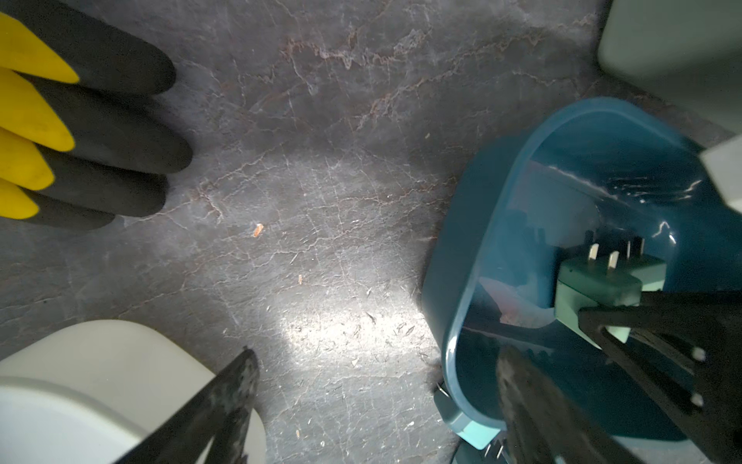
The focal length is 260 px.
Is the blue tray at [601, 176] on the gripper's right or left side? right
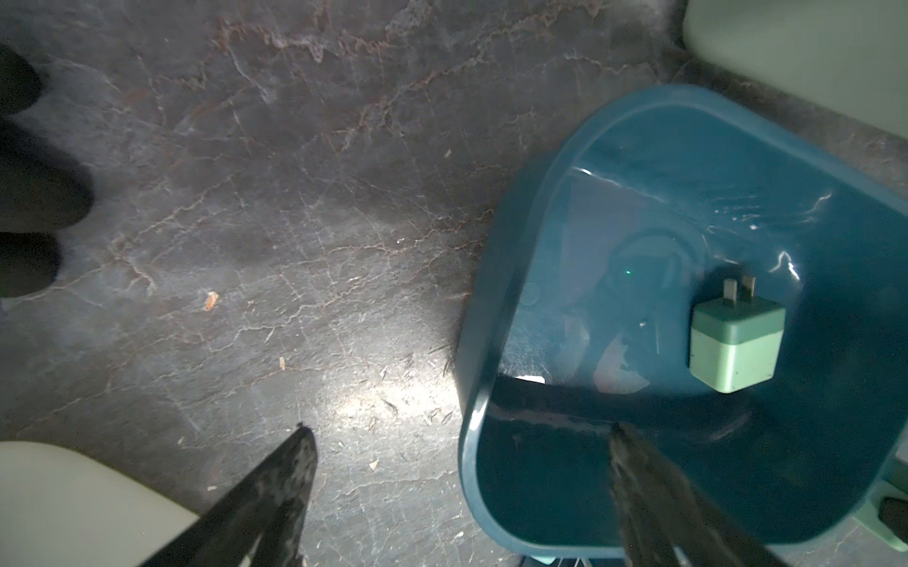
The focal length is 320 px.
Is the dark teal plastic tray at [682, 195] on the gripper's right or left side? right
